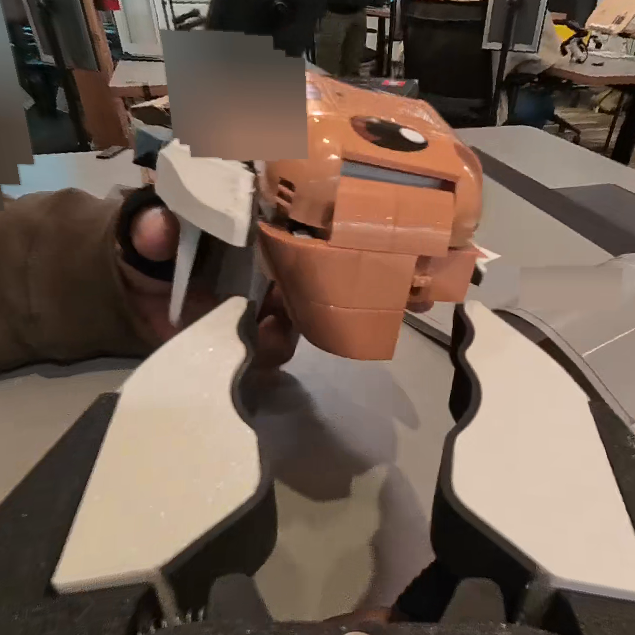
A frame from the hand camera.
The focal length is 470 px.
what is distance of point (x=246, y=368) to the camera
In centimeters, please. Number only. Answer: 10.0
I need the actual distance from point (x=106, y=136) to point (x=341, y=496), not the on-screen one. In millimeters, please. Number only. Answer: 2804
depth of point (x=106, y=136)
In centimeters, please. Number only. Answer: 259.7
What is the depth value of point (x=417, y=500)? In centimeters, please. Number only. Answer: 20.4
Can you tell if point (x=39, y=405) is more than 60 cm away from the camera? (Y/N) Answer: N
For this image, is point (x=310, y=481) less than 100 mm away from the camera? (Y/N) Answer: N
